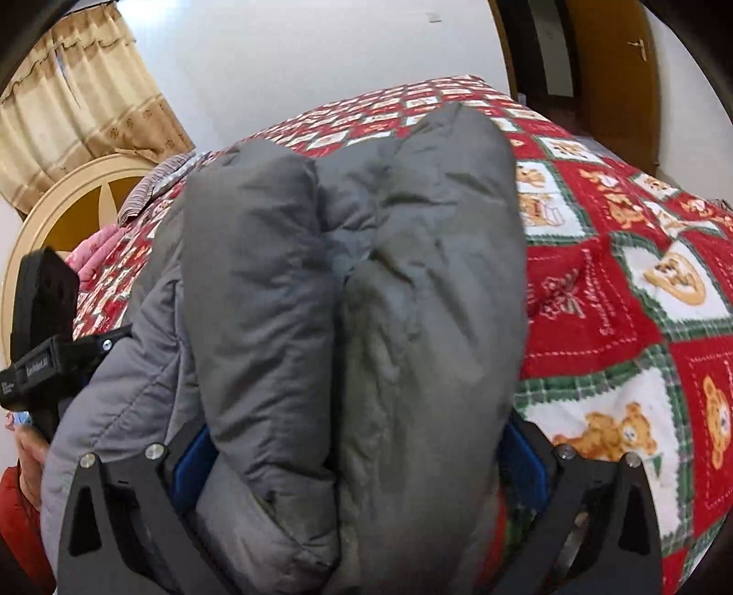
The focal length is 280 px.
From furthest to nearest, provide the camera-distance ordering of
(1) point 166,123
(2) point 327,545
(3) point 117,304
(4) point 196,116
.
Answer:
(4) point 196,116
(1) point 166,123
(3) point 117,304
(2) point 327,545

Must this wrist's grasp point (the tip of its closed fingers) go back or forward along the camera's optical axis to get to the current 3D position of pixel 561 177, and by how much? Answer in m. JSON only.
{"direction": "forward", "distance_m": 0.059}

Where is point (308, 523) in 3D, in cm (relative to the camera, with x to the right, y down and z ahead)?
(-1.7, 6.9, 7.1)

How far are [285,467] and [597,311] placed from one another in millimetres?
159

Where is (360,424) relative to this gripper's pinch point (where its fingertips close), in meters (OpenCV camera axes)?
(-0.001, 0.000, -0.043)

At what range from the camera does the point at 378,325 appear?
91 mm

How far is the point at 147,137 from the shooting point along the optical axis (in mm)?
1223

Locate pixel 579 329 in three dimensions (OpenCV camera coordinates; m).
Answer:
(0.110, 0.009, 0.107)

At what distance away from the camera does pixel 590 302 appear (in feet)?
0.371

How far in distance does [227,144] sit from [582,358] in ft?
9.307

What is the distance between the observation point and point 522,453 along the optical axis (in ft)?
0.238

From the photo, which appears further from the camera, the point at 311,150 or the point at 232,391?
the point at 311,150

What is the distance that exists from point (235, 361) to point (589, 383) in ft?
0.460

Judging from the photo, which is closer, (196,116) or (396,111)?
(396,111)

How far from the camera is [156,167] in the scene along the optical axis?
1173 millimetres

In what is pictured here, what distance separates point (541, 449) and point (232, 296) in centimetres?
10.7

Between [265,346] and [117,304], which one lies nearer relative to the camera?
[265,346]

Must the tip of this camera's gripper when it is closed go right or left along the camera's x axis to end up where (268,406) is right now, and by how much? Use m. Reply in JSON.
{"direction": "left", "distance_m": 0.028}

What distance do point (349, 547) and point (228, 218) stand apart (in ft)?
0.387

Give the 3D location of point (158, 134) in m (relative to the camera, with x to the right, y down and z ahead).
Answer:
(-1.409, -1.246, 1.292)

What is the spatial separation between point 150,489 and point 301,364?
0.197 ft

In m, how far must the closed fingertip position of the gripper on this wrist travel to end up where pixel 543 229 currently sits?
0.158

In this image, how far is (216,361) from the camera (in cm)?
7.7

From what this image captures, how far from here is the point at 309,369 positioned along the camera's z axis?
0.084 m

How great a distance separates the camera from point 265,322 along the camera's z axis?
79mm

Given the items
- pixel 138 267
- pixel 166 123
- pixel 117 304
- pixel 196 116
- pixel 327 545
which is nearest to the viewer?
pixel 327 545

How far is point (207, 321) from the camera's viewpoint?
3.08 inches
